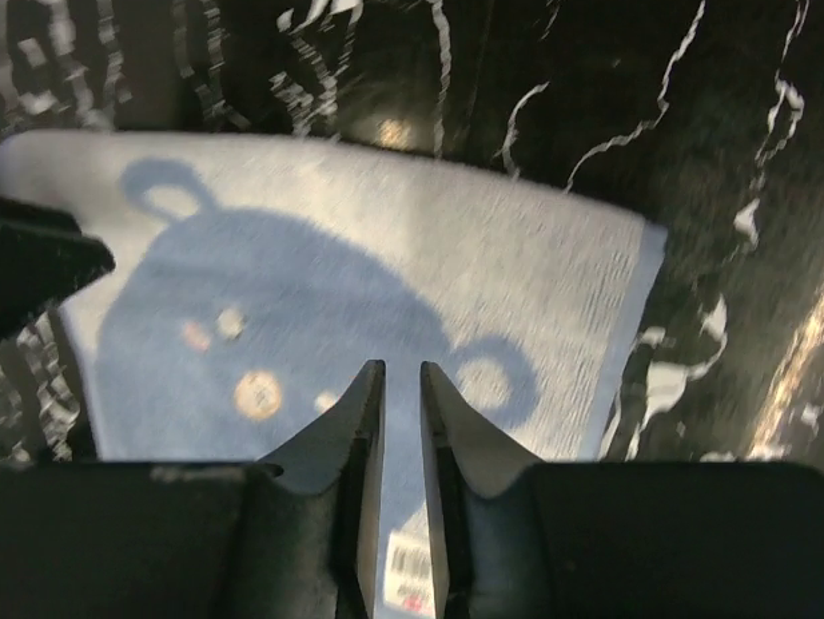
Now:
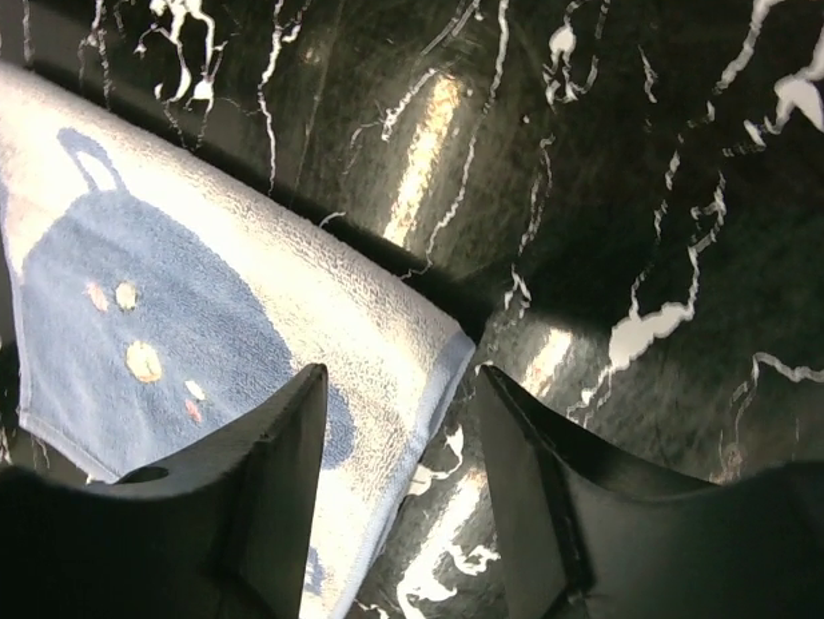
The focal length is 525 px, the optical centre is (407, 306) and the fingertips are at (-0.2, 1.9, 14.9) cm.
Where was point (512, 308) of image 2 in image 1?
[777, 127]
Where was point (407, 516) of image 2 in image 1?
[654, 443]
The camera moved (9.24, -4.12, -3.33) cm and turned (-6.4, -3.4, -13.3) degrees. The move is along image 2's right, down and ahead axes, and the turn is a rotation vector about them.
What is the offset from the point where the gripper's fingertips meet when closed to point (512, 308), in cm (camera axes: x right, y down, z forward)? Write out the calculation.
In image 1: (777, 127)
Lens distortion: small
Without the rotation = (777, 127) rotated by (6.4, 3.4, 13.3) degrees = (883, 152)
Disparity in x = 883 - 512 = 371 px
Pixels from centre = 883 - 407 = 476 px
Depth = (focal length * move right - pixels from centre * move ahead) / disparity = (525 * 9.24 - 476 * (-3.33)) / 371 = (4851 - (-1585.08)) / 371 = 6436.08 / 371 = 17.3 cm
Right of the camera = (x - centre x) * depth / focal length = (512 - 407) * 17.3 / 525 = 3.5 cm
Down from the camera = (y - centre y) * depth / focal length = (308 - 306) * 17.3 / 525 = 0.1 cm
From the fingertips = (right, down, depth) - fingertips = (3.5, 0.1, 17.3) - (-0.2, 1.9, 14.9) = (3.7, -1.8, 2.4) cm
If I closed now, would that point be between the fingertips? no
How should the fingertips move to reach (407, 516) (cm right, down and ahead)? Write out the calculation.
In image 1: (654, 443)
Lens distortion: small
Without the rotation = (654, 443) rotated by (6.4, 3.4, 13.3) degrees = (653, 441)
Disparity in x = 653 - 407 = 246 px
Pixels from centre = 653 - 407 = 246 px
Depth = (focal length * move right - pixels from centre * move ahead) / disparity = (525 * 9.24 - 246 * (-3.33)) / 246 = (4851 - (-819.18)) / 246 = 5670.18 / 246 = 23.0 cm
Right of the camera = (x - centre x) * depth / focal length = (407 - 407) * 23.0 / 525 = 0.0 cm
Down from the camera = (y - centre y) * depth / focal length = (516 - 306) * 23.0 / 525 = 9.2 cm
From the fingertips = (right, down, depth) - fingertips = (0.0, 9.2, 23.0) - (-0.2, 1.9, 14.9) = (0.2, 7.3, 8.1) cm
If I closed now, would that point be between the fingertips? no
